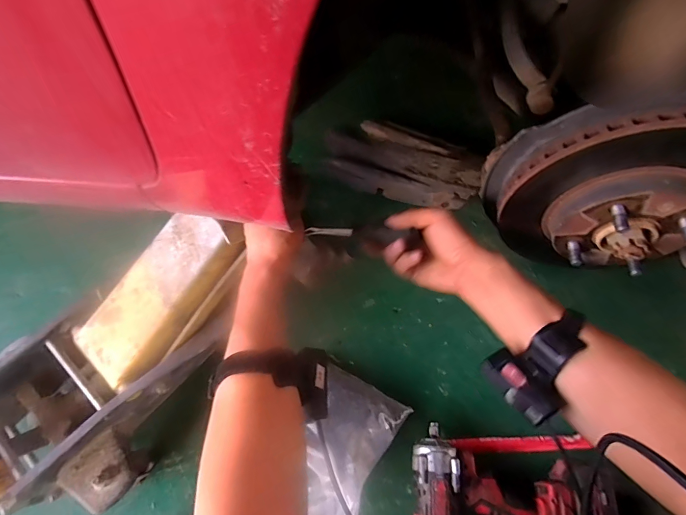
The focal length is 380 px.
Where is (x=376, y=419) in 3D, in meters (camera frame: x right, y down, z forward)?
(0.051, 0.242, 0.575)

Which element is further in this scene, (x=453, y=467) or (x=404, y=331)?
(x=404, y=331)

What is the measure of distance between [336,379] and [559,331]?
1.177ft

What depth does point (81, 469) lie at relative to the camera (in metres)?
0.520

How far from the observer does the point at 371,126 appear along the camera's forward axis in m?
0.886

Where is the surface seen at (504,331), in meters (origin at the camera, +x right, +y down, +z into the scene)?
(0.169, 0.077, 0.403)

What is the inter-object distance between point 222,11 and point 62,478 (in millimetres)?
623

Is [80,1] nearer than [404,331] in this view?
Yes

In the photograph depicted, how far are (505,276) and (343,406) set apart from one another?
31.6 centimetres

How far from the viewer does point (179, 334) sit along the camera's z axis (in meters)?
0.545

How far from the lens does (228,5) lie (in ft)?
0.561

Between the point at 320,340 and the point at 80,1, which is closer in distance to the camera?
the point at 80,1

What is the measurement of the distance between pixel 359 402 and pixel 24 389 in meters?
0.490

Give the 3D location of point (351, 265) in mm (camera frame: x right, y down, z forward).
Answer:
(17, 15, 724)

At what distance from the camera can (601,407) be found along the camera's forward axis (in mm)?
326

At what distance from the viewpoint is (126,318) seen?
530 mm

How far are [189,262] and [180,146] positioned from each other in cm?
28.5

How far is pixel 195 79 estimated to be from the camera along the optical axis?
0.211 m

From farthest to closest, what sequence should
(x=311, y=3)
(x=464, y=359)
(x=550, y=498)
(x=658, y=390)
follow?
(x=464, y=359), (x=550, y=498), (x=658, y=390), (x=311, y=3)

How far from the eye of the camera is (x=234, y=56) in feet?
0.639

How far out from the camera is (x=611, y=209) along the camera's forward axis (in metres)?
0.384

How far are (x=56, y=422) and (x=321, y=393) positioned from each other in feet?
1.414

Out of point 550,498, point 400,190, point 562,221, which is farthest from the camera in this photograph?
point 400,190
